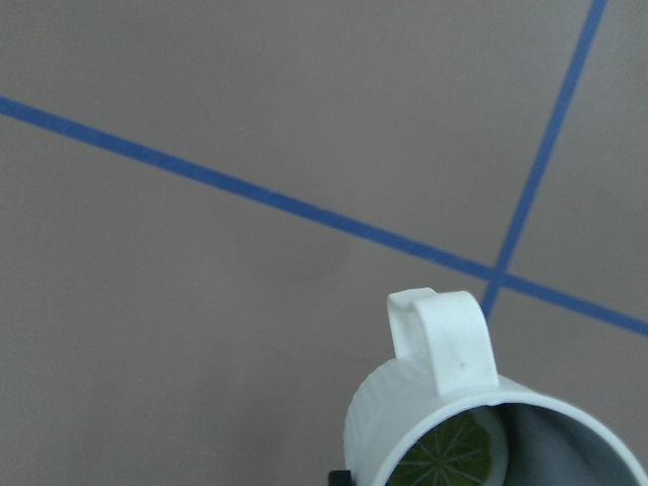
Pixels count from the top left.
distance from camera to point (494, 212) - 321mm
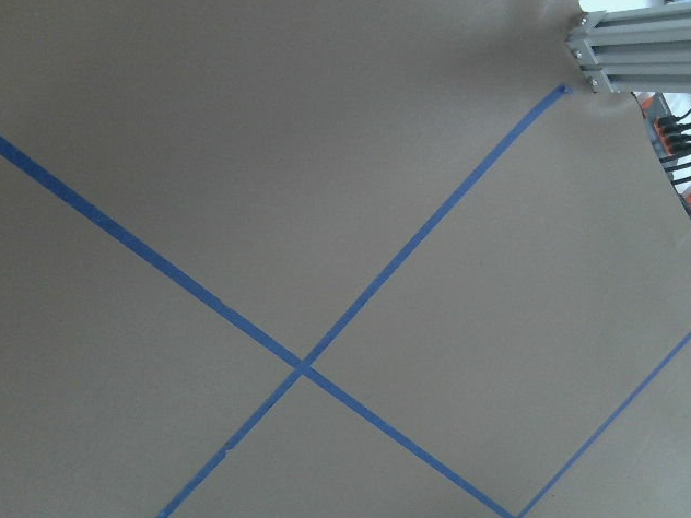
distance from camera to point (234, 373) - 440mm
